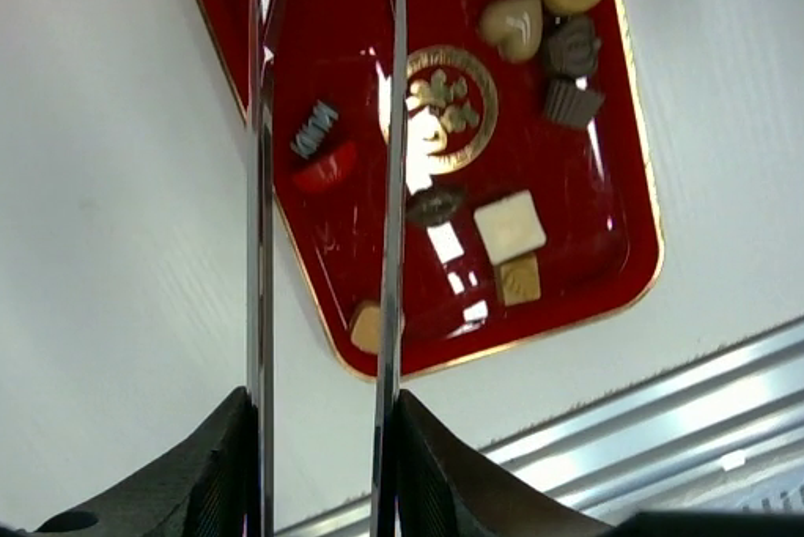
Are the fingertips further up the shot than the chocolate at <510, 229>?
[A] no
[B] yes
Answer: A
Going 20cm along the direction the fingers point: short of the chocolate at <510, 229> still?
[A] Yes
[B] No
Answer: B
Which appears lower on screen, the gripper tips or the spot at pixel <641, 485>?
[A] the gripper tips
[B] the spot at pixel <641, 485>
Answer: B
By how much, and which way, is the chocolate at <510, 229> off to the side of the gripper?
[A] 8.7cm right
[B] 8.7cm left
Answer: A
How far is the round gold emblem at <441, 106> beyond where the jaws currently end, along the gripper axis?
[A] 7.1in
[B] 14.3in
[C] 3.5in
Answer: A
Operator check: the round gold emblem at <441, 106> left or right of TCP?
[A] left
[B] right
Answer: B
